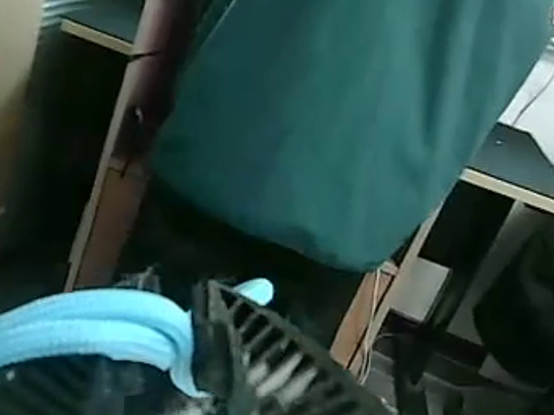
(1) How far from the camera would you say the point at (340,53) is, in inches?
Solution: 36.1 inches.
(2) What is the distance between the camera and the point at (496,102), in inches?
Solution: 38.8 inches.
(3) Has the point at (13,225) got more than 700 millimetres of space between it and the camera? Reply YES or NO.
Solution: YES.
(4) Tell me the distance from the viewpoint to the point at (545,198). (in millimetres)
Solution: 1630 millimetres.
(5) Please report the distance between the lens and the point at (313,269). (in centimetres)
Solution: 110.6 centimetres.
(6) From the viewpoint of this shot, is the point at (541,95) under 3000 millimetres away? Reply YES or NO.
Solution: YES.
